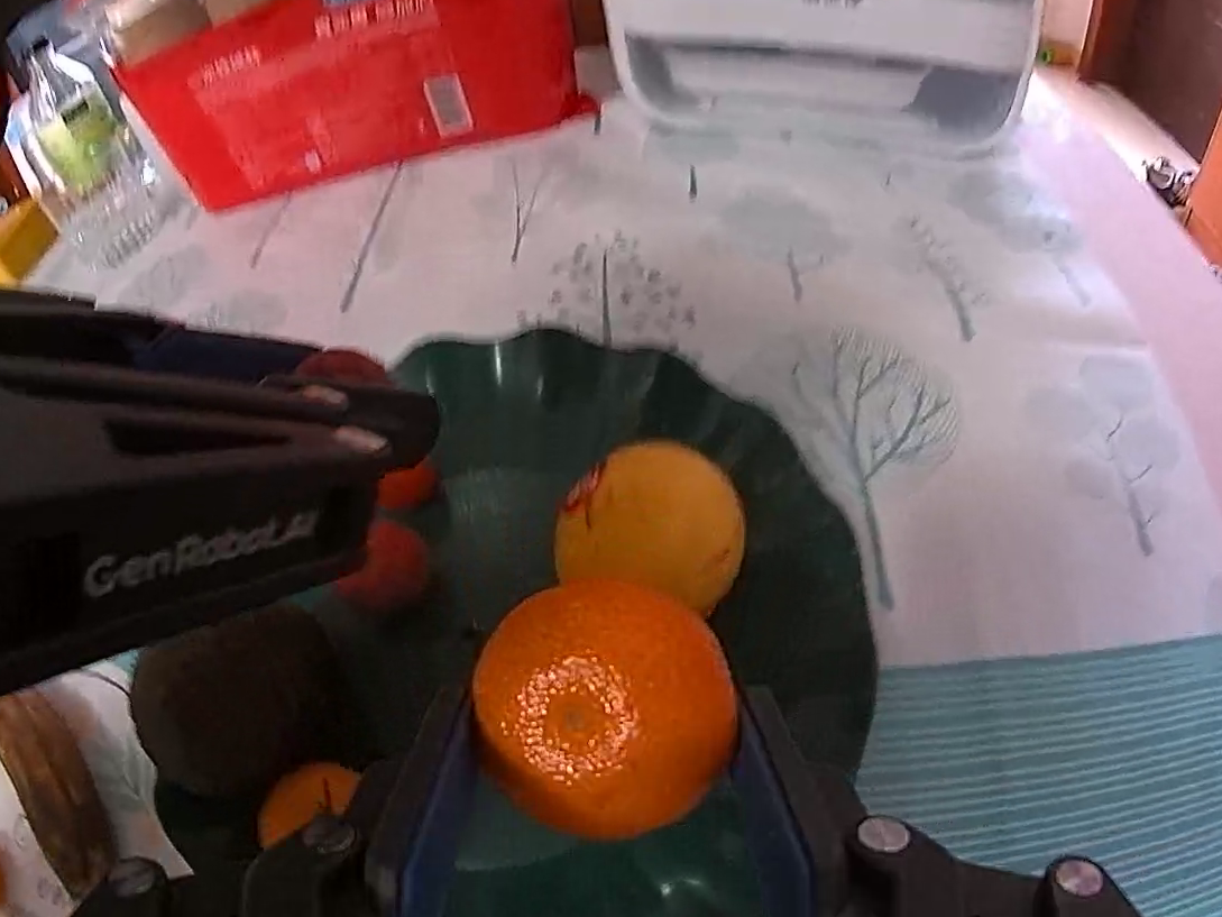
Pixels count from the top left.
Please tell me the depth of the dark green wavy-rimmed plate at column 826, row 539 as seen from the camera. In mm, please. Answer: 199
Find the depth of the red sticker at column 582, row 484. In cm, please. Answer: 19.3
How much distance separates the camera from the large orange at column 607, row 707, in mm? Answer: 99
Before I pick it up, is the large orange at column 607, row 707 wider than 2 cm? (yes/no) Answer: yes
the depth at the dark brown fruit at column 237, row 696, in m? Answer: 0.165
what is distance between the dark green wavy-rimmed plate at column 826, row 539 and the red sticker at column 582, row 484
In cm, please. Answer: 7.5
